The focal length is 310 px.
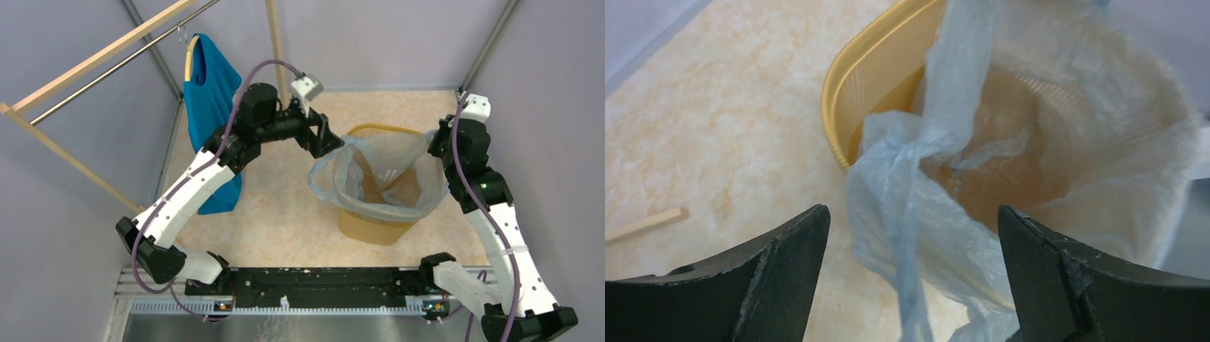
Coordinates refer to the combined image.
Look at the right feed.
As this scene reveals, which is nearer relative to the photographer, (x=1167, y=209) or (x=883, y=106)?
(x=1167, y=209)

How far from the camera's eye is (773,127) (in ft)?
1.64

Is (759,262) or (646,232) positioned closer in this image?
(759,262)

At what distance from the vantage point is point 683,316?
5.7 centimetres

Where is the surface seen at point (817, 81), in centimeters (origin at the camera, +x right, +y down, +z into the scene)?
(-16.8, -15.9, 54.1)

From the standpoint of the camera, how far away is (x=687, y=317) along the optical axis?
5.8 centimetres

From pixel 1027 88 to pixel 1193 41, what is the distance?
459 mm

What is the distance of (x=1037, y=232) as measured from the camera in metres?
0.11

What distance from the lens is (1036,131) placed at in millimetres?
369

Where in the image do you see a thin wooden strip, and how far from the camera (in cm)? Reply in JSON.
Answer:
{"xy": [644, 222], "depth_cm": 40.5}

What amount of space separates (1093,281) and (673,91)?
0.62 metres

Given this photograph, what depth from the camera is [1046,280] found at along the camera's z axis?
0.09 meters

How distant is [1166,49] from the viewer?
0.57 meters

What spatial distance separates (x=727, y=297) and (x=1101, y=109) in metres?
0.31

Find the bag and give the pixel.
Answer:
[913,243]

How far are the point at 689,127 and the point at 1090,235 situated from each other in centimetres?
55.9

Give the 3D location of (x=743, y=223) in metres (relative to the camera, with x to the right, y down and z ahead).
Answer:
(-0.245, 0.077, 0.444)

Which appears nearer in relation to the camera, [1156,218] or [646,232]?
[1156,218]

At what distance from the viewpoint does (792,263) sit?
10.4 centimetres
